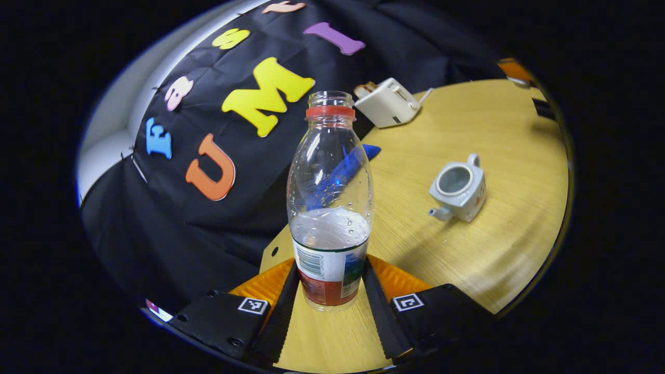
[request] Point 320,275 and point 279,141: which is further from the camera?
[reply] point 279,141
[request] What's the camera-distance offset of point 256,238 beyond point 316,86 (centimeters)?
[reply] 19.7 cm
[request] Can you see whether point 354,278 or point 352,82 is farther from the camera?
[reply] point 352,82
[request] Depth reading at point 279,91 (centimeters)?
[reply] 52.9 cm
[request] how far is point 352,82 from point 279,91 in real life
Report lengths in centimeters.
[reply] 29.8 cm
